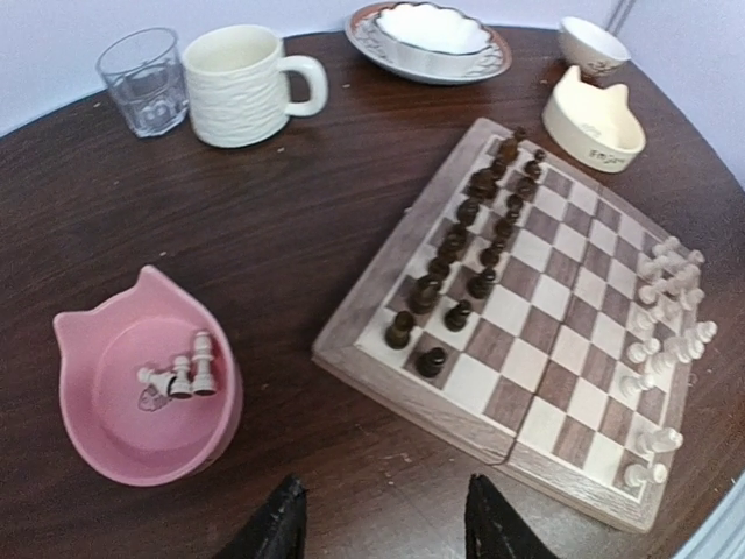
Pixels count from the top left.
[INFO] forward gap from the jaw tips along the approach axis to the white pawn seen at column 203, row 384: 11.5 cm
[INFO] claw tip to the pink bowl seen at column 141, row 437 distance: 20.9 cm
[INFO] the board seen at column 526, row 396 distance from viewpoint: 24.6 cm
[INFO] the white pawn seen at column 203, row 384 offset from gripper (L/R): left: 11.5 cm
